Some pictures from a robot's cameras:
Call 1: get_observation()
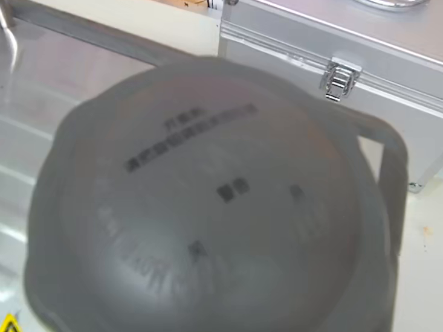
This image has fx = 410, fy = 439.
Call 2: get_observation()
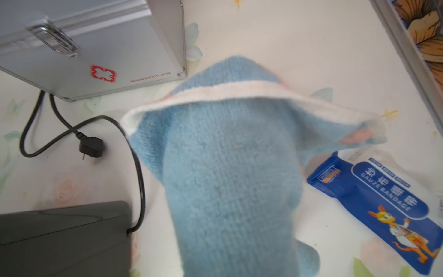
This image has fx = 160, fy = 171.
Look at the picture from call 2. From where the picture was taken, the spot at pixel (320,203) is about 0.21 m away.
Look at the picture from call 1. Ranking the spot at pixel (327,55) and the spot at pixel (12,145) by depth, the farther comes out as the spot at pixel (327,55).
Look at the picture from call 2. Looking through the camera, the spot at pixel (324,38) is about 0.26 m away.
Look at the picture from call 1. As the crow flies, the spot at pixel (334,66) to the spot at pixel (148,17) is 0.31 m.
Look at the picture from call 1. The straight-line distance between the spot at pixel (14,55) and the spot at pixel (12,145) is 0.04 m.
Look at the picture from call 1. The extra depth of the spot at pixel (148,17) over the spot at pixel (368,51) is 0.21 m.
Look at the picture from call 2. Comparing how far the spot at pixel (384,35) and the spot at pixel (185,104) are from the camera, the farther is the spot at pixel (384,35).
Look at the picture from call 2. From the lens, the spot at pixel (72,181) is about 0.28 m away.
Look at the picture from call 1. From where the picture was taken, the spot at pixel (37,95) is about 0.15 m away.
